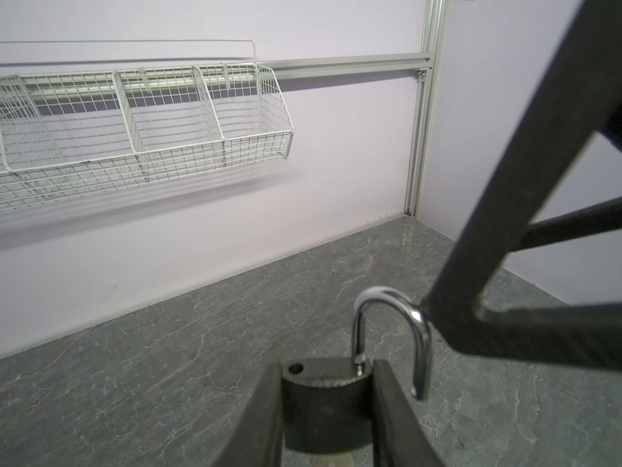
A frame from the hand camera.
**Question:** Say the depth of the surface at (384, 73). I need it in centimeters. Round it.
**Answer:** Its depth is about 63 centimeters.

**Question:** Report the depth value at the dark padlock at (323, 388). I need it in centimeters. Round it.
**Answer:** Roughly 9 centimeters from the viewpoint.

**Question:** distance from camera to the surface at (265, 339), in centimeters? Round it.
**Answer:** Its depth is about 46 centimeters.

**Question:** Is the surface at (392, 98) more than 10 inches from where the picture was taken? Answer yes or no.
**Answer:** Yes

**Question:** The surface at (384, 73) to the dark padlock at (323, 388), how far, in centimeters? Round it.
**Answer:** I get 71 centimeters.

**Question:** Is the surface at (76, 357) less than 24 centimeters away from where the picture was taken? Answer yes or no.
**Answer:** No

